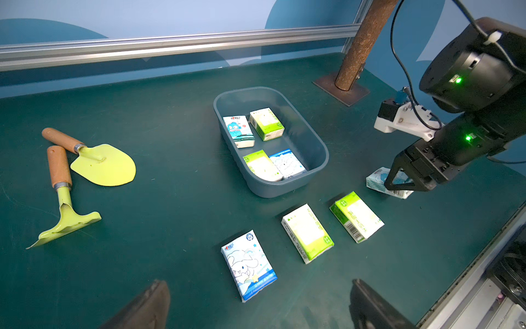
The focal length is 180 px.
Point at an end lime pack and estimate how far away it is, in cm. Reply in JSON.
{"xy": [355, 215], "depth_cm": 31.0}
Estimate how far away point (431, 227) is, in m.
0.345
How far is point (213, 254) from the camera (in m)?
0.272
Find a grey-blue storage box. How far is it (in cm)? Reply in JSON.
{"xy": [238, 102], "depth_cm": 41.3}
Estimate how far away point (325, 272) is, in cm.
27.8
